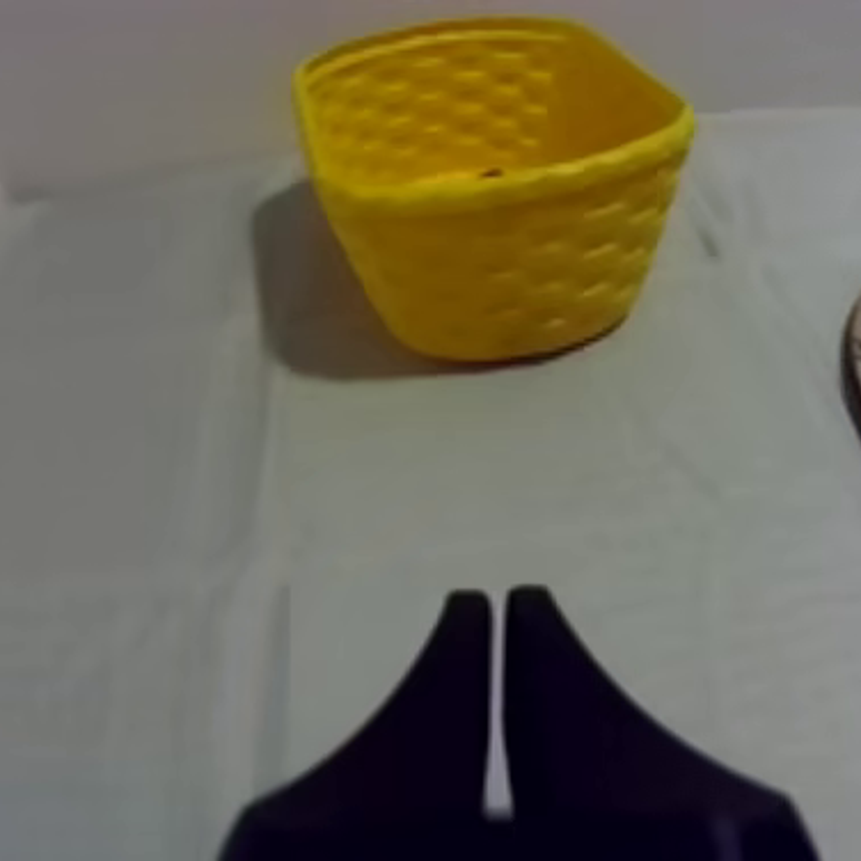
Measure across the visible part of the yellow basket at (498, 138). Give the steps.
Real span ≈ 17.2 cm
Edge pixels: (331, 219), (688, 148)
Apparent span = √((688 - 331)² + (219 - 148)²) = 364 px
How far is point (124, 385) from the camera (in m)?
0.469
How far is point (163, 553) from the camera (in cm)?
38.0
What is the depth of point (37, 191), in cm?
65.6
